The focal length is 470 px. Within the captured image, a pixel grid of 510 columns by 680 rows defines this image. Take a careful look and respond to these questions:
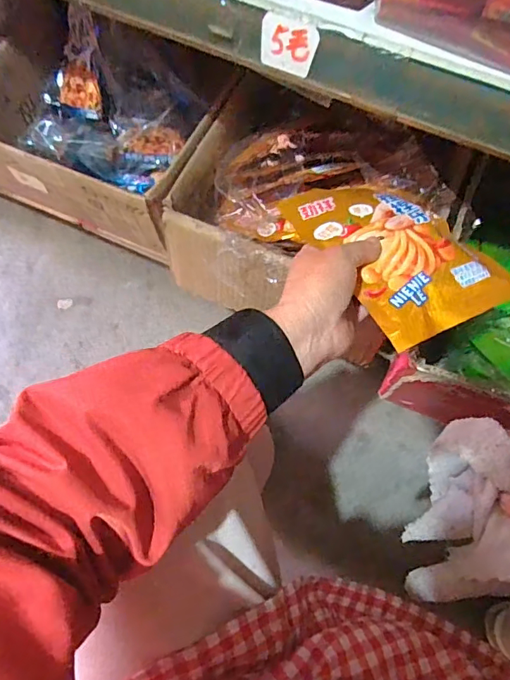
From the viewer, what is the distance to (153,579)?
301 mm

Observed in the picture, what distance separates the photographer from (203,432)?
0.819ft

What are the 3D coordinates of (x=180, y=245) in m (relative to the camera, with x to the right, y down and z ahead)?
(-0.083, -0.105, 0.533)

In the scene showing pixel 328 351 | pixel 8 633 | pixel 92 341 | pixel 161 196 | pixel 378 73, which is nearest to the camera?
pixel 8 633

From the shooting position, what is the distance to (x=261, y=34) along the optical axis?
35.4 cm

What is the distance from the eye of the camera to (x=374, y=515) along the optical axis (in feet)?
2.296

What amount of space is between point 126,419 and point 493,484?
24.2 cm

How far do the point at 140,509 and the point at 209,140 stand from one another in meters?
0.427

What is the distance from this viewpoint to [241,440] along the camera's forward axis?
0.277 metres

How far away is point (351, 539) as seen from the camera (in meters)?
0.693

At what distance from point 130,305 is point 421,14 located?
23.84 inches

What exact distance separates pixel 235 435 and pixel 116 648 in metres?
0.165

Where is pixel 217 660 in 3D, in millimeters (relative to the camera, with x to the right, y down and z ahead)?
(-25, 215, 316)

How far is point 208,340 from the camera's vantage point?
0.920 ft

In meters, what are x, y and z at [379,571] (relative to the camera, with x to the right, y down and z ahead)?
(0.181, 0.335, 0.680)

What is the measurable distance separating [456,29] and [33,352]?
73.1 cm

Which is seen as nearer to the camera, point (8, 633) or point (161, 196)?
point (8, 633)

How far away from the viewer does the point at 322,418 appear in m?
0.726

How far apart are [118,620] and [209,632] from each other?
60 millimetres

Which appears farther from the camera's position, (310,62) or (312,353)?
(310,62)

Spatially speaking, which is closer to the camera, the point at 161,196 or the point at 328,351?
the point at 328,351

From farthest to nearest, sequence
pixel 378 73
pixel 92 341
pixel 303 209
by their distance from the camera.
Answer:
1. pixel 92 341
2. pixel 303 209
3. pixel 378 73

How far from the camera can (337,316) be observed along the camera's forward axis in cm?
30.2
